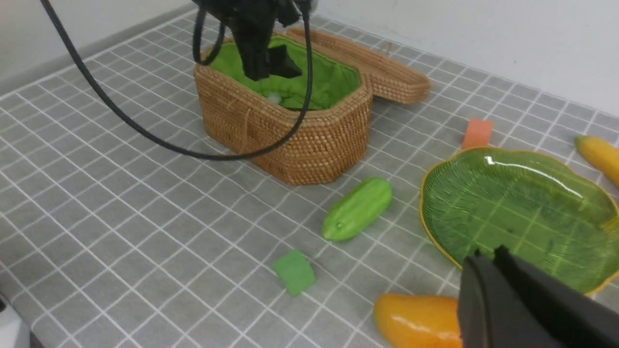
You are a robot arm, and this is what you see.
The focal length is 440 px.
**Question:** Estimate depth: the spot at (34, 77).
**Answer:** Somewhere near 896 millimeters.

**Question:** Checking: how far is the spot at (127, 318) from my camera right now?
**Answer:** Looks like 506 millimeters.

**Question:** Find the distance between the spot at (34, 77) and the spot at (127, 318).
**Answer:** roughly 647 millimeters

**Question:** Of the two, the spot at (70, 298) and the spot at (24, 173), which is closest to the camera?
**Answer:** The spot at (70, 298) is closer.

